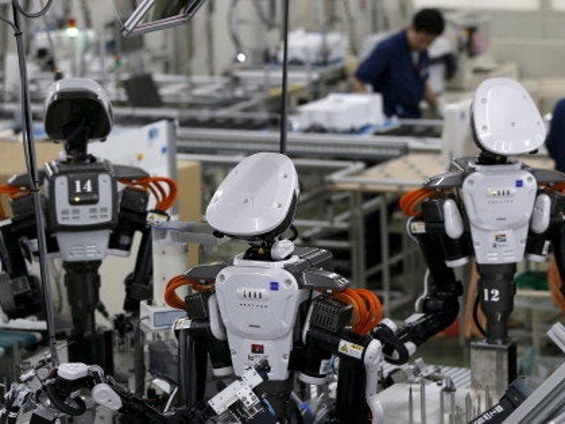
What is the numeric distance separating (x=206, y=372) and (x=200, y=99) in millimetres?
10668

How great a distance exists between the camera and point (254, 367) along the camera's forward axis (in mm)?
7724

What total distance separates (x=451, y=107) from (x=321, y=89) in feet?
20.4

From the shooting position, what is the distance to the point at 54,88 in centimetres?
983

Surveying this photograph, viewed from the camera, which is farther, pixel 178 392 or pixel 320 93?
pixel 320 93

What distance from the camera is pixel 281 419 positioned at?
7854 mm

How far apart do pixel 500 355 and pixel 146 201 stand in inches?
57.9

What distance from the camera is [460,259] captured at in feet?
32.3

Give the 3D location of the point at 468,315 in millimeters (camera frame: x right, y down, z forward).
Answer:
(889, 493, 12485)

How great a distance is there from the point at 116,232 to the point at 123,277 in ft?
6.19

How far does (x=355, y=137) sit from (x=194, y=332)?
7360 millimetres

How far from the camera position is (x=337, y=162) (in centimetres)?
1478

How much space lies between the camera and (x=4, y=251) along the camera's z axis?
981 cm

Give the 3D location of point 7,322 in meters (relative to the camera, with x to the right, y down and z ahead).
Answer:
(-1.09, 0.43, 10.33)

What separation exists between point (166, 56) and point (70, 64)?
321 centimetres

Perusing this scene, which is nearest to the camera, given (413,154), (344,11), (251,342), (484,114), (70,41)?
(251,342)

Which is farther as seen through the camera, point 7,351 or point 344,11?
point 344,11

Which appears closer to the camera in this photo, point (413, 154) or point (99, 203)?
point (99, 203)

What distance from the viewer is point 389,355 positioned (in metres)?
9.23

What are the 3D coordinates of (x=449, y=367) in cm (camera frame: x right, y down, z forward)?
(69, 65, 1085)

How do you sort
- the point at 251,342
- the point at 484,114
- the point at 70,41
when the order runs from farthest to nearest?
the point at 70,41
the point at 484,114
the point at 251,342

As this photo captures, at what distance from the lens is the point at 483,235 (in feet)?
31.8

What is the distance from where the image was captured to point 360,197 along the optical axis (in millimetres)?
14387
